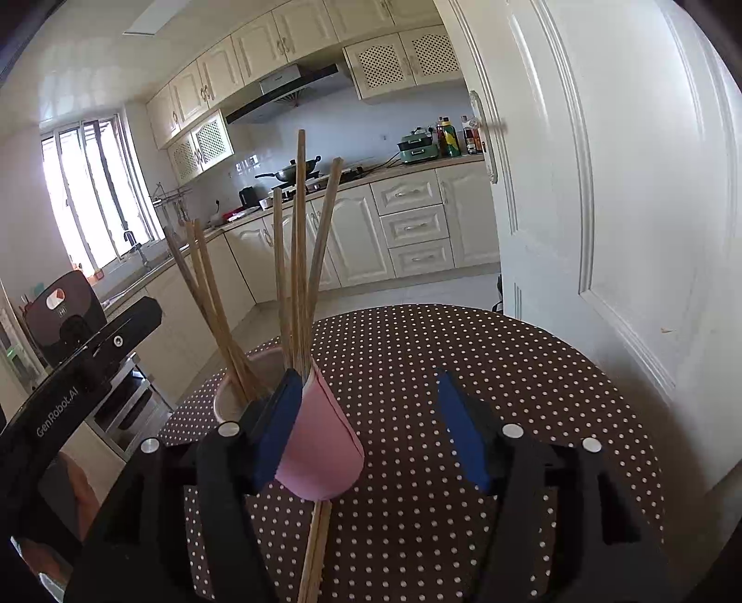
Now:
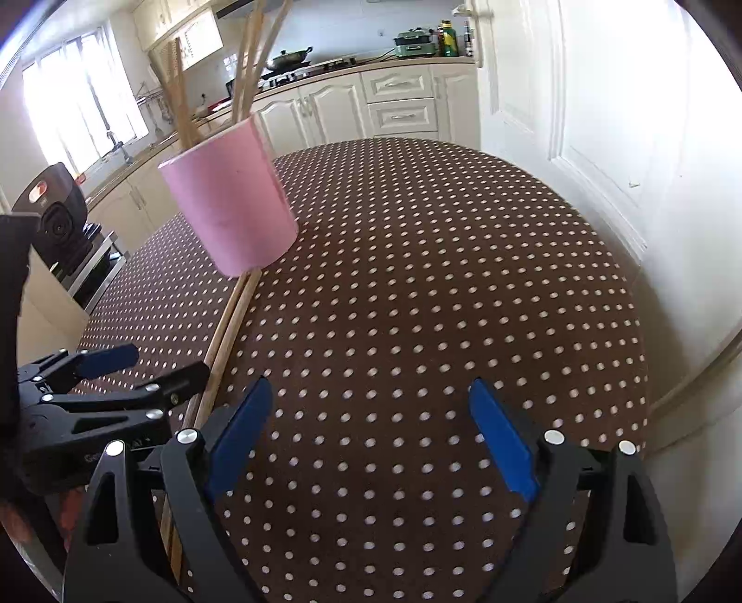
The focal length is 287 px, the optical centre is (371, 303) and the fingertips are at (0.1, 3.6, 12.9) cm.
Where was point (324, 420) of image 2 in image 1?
out of view
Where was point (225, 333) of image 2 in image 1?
[313, 569]
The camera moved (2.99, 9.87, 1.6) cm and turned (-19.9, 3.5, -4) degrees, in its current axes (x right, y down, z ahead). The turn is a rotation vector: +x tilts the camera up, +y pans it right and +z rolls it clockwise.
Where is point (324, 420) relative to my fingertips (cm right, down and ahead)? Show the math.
Same point in image 1: out of view, so can't triangulate
Estimated depth ~ 12.1 cm
Right of the camera ~ -2.1 cm
Down from the camera ~ 5.2 cm
From the fingertips = (right, down, depth) - fingertips = (-2.1, 5.2, 12.1) - (0.1, 3.6, 12.9) = (-2.2, 1.6, -0.8) cm
Is that point where the fingertips would close? maybe
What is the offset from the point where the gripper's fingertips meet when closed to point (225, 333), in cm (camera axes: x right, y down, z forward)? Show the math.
Same point in image 1: (313, 569)
Lens distortion: too large to triangulate
Estimated depth ~ 16.1 cm
Right of the camera ~ -9.1 cm
Down from the camera ~ 1.8 cm
From the fingertips = (right, down, depth) - fingertips = (-9.1, 1.8, 16.1) - (0.1, 3.6, 12.9) = (-9.2, -1.8, 3.2) cm
Is that point where the fingertips would close? no
